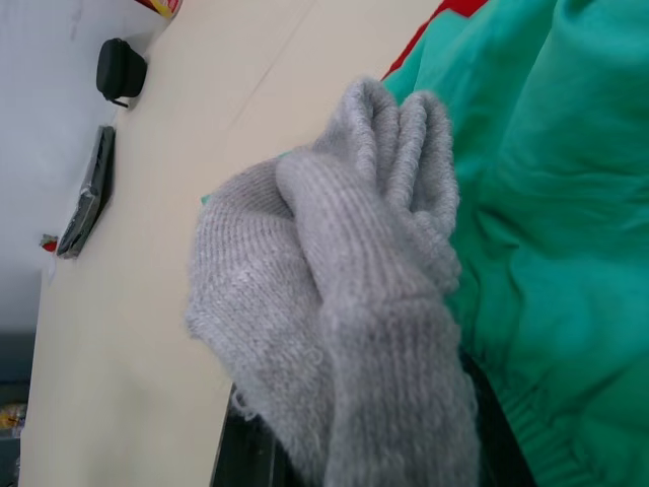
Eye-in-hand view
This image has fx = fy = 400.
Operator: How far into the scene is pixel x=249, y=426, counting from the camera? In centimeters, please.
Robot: 5.8 cm
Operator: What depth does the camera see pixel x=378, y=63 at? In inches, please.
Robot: 9.4 in
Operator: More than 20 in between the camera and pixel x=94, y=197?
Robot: yes
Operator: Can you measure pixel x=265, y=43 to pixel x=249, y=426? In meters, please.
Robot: 0.386 m
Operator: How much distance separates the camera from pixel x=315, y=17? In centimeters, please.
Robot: 31.5 cm
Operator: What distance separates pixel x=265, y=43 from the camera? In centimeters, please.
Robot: 37.4 cm
